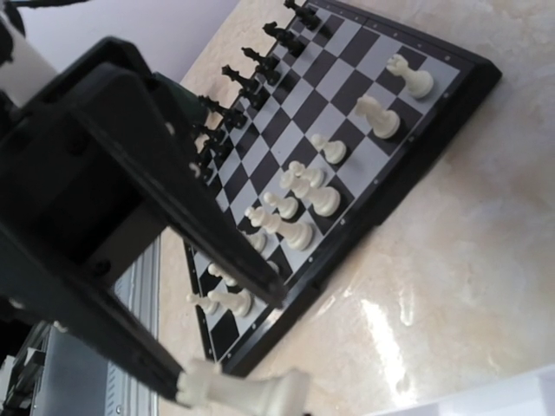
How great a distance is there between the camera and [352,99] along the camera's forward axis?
0.307 metres

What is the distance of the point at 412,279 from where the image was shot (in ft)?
0.746

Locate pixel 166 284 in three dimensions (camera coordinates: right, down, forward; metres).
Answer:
(-0.119, 0.085, 0.483)

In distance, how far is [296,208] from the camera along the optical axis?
0.306m

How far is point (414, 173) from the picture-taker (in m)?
0.246

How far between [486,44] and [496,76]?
0.115 feet

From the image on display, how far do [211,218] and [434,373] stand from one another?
0.144 metres

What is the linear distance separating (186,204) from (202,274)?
0.283m

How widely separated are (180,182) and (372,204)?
160 mm

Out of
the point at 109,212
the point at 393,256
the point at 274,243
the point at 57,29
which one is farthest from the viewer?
the point at 57,29

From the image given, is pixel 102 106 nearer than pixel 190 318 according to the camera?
Yes

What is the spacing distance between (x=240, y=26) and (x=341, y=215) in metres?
0.486

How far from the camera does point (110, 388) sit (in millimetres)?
494

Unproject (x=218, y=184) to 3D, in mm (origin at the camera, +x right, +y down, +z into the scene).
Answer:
(-53, -24, 431)

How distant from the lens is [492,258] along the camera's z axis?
19.4 centimetres

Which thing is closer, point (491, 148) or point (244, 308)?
point (491, 148)

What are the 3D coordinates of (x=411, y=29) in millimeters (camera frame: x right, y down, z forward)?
(94, -121, 282)

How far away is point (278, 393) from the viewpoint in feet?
0.282

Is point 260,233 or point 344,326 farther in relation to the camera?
point 260,233

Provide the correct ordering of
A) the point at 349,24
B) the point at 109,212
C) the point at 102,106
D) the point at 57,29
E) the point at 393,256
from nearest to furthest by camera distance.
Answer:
the point at 102,106 < the point at 109,212 < the point at 393,256 < the point at 349,24 < the point at 57,29

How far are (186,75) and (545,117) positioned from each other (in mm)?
693

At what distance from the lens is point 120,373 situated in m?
0.487

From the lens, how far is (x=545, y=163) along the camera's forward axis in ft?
0.620
